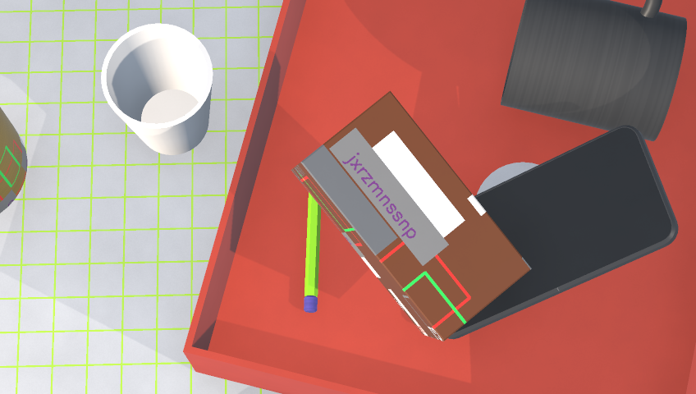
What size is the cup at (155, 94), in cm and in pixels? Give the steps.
Actual size ≈ 6.6 cm
Opposite edges: (126, 123), (204, 46)
Size in pixels = √((204 - 126)² + (123 - 46)²) = 110 px
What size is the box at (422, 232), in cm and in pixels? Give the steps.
Actual size ≈ 12.5 cm
Opposite edges: (341, 130), (483, 308)
Size in pixels = √((483 - 341)² + (308 - 130)²) = 228 px
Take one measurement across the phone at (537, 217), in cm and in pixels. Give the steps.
Actual size ≈ 7.8 cm
Opposite edges: (518, 175), (568, 288)
Size in pixels = √((568 - 518)² + (288 - 175)²) = 124 px
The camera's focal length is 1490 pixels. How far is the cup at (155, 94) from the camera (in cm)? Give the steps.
Depth = focal length · actual size / size in pixels = 1490 · 6.6 / 110 = 89.4 cm
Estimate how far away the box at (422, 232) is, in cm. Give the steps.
Depth = focal length · actual size / size in pixels = 1490 · 12.5 / 228 = 81.7 cm
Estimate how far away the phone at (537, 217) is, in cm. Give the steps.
Depth = focal length · actual size / size in pixels = 1490 · 7.8 / 124 = 93.7 cm
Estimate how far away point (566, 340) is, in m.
0.925
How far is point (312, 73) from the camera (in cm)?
97.1
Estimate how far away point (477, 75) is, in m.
0.971
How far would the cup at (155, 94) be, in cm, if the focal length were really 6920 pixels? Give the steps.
Depth = focal length · actual size / size in pixels = 6920 · 6.6 / 110 = 415.2 cm
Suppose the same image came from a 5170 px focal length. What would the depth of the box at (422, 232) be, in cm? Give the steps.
Depth = focal length · actual size / size in pixels = 5170 · 12.5 / 228 = 283.4 cm
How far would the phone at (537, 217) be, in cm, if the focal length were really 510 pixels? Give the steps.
Depth = focal length · actual size / size in pixels = 510 · 7.8 / 124 = 32.1 cm
